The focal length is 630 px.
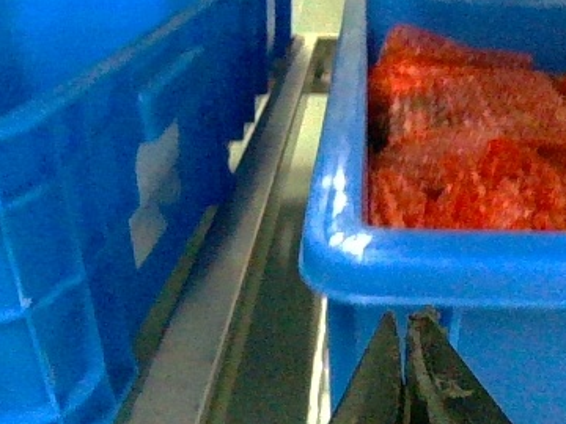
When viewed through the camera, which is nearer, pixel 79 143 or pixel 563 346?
pixel 563 346

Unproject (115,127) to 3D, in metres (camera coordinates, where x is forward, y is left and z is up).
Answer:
(0.315, 0.080, 0.041)

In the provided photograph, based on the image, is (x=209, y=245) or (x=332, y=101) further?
(x=209, y=245)

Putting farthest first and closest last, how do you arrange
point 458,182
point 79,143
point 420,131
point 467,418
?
point 420,131 → point 458,182 → point 79,143 → point 467,418

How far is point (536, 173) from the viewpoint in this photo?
0.38 m

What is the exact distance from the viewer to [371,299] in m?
0.17

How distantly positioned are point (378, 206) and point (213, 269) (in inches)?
5.41

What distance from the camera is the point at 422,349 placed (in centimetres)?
8.9

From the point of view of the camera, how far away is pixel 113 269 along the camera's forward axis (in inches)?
12.85

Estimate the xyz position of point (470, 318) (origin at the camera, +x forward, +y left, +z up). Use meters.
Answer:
(0.179, -0.054, -0.030)

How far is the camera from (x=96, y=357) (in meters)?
0.31

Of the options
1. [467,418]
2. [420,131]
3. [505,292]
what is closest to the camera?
[467,418]

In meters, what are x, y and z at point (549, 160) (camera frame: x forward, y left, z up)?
(0.440, -0.192, 0.037)

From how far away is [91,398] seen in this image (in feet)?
1.01

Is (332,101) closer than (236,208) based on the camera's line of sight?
Yes

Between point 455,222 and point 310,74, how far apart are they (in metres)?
0.58

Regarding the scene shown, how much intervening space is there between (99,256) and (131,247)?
3.9 centimetres

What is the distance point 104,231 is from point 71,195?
0.04 m

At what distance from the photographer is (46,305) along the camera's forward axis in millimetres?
271

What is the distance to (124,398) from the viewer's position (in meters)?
0.33

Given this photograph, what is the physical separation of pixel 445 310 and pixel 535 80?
15.68 inches

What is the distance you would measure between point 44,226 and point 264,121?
45.6cm

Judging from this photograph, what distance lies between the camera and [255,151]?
611 mm
